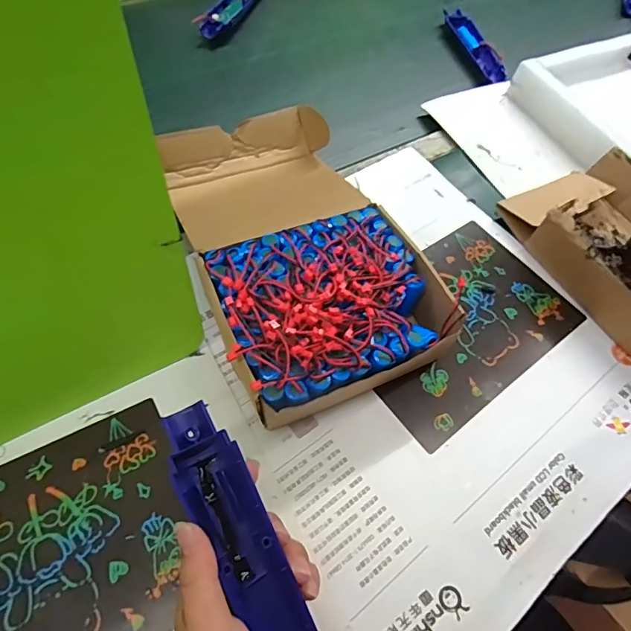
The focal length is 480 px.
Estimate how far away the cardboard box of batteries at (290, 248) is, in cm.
42.6
